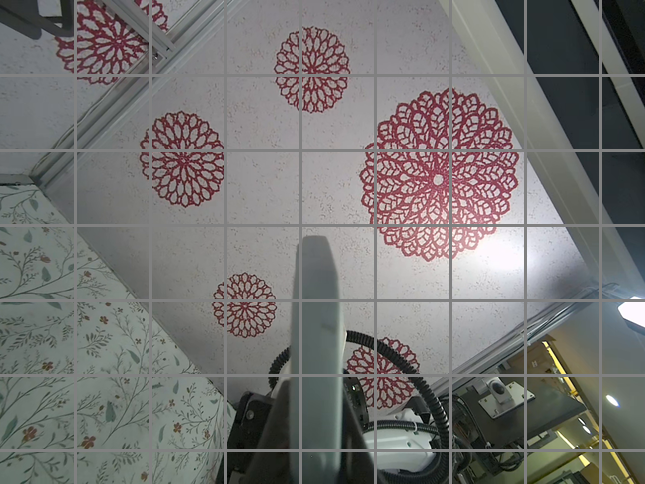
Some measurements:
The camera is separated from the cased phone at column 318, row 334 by 63 millimetres.
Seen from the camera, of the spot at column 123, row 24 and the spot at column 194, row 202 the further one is the spot at column 194, row 202.
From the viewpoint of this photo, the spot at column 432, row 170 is 677 millimetres away.
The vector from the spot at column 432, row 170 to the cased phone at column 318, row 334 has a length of 696 millimetres.
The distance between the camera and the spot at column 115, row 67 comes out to 546 millimetres.
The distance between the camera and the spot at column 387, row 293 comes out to 733 millimetres.
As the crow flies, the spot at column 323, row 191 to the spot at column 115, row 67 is 504 millimetres.
